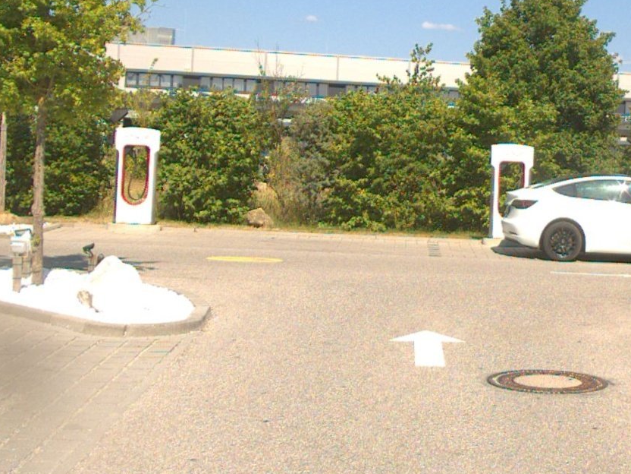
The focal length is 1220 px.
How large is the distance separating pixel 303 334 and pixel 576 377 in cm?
244

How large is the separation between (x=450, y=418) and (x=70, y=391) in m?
2.35

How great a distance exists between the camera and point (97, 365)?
8416 millimetres

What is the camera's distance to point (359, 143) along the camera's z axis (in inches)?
979

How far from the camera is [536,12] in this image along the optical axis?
90.3ft

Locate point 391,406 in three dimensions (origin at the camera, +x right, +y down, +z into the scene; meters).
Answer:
(0.45, 0.93, 7.18)

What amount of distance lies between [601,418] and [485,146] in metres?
18.5

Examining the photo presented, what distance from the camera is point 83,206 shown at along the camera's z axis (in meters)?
26.7

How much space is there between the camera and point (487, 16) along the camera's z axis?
93.8 ft

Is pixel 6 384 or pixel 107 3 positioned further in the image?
pixel 107 3

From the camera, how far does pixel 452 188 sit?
25417 mm

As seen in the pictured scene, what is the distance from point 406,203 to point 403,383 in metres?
17.4

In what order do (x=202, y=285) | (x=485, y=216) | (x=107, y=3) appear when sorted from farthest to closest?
(x=485, y=216), (x=202, y=285), (x=107, y=3)

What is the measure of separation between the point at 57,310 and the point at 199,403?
11.1ft

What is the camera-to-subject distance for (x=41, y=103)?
11.7 m

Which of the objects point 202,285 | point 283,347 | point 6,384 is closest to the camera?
point 6,384

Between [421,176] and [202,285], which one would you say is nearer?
[202,285]

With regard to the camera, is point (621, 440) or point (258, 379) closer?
point (621, 440)

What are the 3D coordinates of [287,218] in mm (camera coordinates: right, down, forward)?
(-576, -378, 26069)

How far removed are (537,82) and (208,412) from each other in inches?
826

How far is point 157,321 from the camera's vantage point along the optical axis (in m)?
9.82

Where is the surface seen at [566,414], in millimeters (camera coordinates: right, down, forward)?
(1436, 972, 6983)

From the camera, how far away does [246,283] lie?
1274 cm
